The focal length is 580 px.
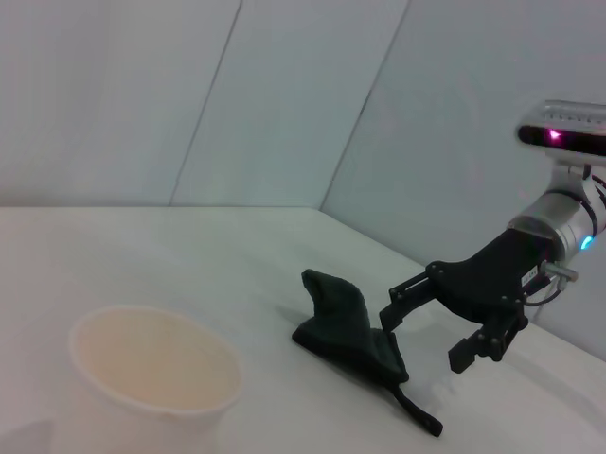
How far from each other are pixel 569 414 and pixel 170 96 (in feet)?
1.701

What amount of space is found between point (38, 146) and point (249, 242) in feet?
0.852

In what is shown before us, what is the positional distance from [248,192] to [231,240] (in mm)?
166

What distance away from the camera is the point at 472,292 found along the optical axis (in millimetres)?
447

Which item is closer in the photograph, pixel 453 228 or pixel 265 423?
pixel 265 423

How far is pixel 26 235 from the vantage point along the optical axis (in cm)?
47.4

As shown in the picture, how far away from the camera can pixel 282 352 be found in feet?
1.503

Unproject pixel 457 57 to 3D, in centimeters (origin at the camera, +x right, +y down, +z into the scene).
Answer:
(24.5, -26.4, 88.4)

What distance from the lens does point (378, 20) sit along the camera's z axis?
0.855 metres

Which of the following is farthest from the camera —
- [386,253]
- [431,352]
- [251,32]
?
[386,253]

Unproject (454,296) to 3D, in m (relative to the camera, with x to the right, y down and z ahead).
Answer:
(0.123, 0.052, 0.452)

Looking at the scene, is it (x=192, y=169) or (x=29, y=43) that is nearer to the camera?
(x=29, y=43)

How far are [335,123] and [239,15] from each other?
32.4 cm

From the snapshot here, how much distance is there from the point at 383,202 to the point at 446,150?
0.134 m

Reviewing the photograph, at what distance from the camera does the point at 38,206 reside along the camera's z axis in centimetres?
54.7

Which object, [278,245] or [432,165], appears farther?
[432,165]

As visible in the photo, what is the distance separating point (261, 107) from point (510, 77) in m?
0.378

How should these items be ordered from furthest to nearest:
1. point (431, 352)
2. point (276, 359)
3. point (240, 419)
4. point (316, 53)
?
point (316, 53), point (431, 352), point (276, 359), point (240, 419)

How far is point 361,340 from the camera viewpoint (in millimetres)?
458

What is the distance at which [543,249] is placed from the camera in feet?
1.540

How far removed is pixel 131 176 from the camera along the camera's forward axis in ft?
2.035

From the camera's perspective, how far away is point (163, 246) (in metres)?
0.566

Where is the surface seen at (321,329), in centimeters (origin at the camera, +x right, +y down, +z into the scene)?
(2.0, 8.3, 47.7)
